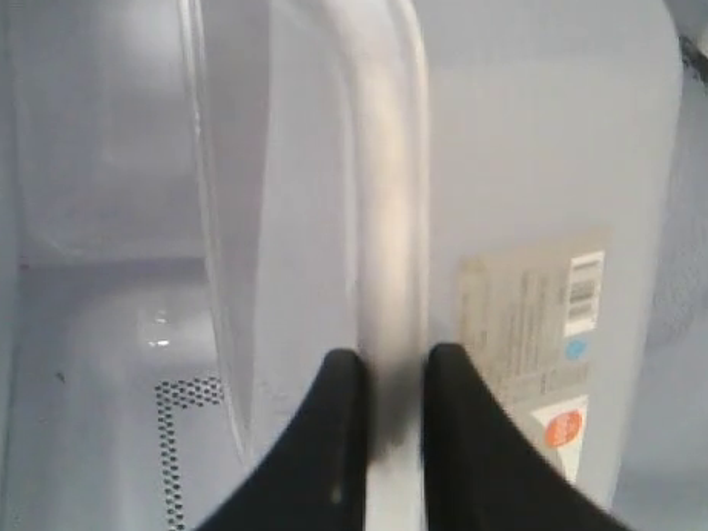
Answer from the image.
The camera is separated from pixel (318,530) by 7.2 cm.
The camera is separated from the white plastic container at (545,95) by 12.3 cm.
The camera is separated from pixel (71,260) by 38.1 cm.
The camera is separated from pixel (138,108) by 35.3 cm.
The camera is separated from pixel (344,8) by 10.0 cm.
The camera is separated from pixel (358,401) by 10.4 cm.
